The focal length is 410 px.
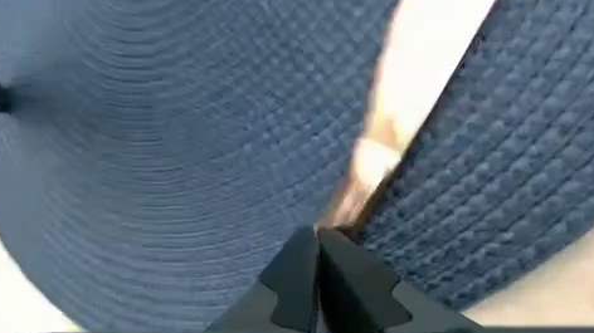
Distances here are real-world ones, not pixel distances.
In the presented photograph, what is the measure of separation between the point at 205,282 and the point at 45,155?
114mm

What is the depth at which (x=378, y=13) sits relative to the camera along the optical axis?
11.1 centimetres

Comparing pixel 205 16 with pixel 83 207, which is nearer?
pixel 205 16

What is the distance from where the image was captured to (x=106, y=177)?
16.9cm

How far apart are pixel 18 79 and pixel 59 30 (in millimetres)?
41

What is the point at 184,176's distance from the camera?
143 mm

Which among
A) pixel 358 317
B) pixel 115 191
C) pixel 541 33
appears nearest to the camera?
pixel 358 317

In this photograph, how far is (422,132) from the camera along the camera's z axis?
0.336ft

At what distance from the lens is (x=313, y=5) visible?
121mm

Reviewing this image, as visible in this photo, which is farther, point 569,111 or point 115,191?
point 115,191

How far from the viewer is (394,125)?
10.5 centimetres

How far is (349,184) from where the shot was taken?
0.360ft

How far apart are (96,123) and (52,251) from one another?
0.218ft

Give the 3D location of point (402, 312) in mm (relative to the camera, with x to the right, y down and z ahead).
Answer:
(16, 22, 63)

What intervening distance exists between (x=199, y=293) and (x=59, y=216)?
0.298 feet

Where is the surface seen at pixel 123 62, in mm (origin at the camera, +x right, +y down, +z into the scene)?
(-71, -43, 166)

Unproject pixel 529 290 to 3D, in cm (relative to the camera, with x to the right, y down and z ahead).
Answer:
(5.4, 2.9, 9.5)

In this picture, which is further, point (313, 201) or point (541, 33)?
point (313, 201)

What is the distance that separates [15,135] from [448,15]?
8.32 inches

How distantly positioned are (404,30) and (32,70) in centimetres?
18.8

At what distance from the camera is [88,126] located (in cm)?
17.6

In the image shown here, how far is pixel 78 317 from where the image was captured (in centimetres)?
17.2

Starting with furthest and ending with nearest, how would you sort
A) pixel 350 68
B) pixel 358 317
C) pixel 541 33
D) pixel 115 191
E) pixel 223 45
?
pixel 115 191
pixel 223 45
pixel 350 68
pixel 541 33
pixel 358 317
